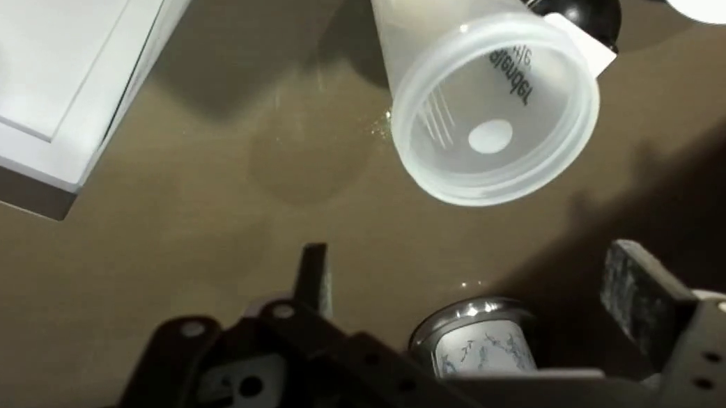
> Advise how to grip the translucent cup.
Grip it gently by its sides so the plastic doesn't get squeezed out of shape.
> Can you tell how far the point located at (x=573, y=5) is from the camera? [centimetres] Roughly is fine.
approx. 36 cm
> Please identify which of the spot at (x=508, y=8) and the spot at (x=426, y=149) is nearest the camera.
the spot at (x=508, y=8)
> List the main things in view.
Translucent cup, white object, metallic-rimmed item, gripper jaws, brown surface.
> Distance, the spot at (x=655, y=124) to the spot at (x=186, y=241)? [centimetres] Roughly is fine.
approx. 46 cm
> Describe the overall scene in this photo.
A gripper with dark jaws reaches over a brown surface. A translucent plastic cup with dark lettering lies tipped toward the camera near the top, with a white object at the upper left. A round item with a shiny metallic rim and a pale patterned side sits near the bottom, partly hidden by the gripper.
